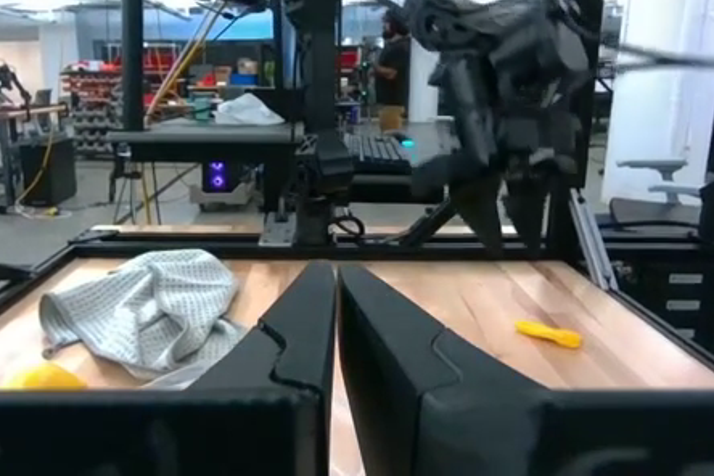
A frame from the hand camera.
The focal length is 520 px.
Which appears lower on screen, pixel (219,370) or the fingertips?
pixel (219,370)
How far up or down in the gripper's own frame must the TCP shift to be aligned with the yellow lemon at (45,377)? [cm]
22.8 down
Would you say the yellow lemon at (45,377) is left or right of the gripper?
left
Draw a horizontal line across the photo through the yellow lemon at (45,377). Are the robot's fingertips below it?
no
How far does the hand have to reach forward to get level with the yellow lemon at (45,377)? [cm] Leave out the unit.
24.4
